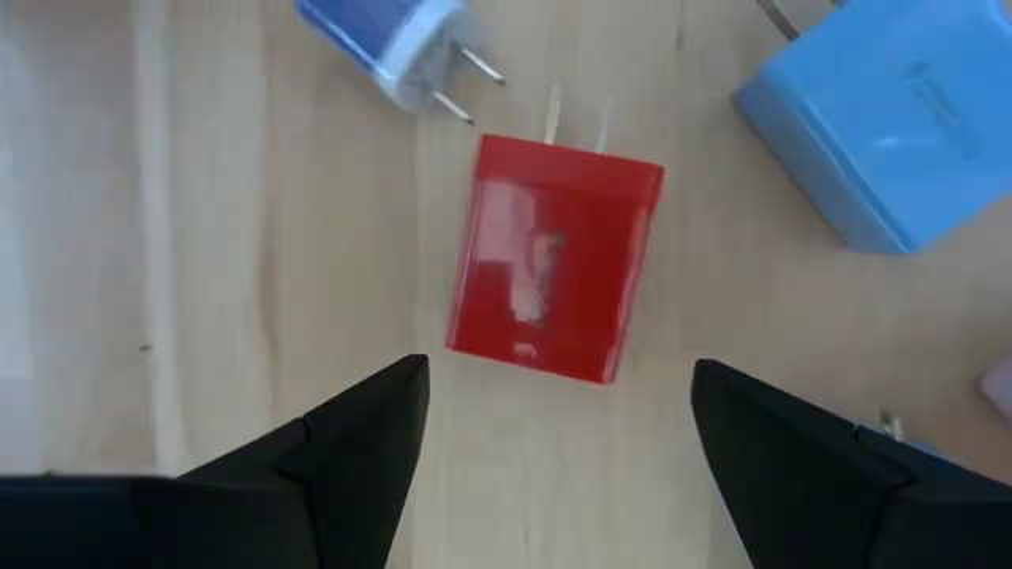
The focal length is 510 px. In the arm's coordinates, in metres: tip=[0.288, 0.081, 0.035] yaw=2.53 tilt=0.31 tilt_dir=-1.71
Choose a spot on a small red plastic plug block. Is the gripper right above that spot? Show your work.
Small red plastic plug block: pixel (563, 199)
Where the gripper would land: (561, 365)
Gap right in the image ≈ 0.000 m
Gap up in the image ≈ 0.039 m
Image right, in the arm's axes = (cos(yaw), sin(yaw)) = (cos(2.53), sin(2.53)) = (-0.819, 0.574)
Image up, in the arm's axes = (-sin(yaw), cos(yaw)) = (-0.574, -0.819)
Move = gap right * image right + gap up * image up = 0.000 * (-0.819, 0.574) + 0.039 * (-0.574, -0.819) = (-0.022, -0.032) m
Target = tip + move = (0.288, 0.081) + (-0.022, -0.032) = (0.266, 0.049) m
Distance to move = sqrt((-0.022)^2 + (-0.032)^2) = 0.039 m
Lined up (within 0.02 m)? 0.039 >= 0.02, so no
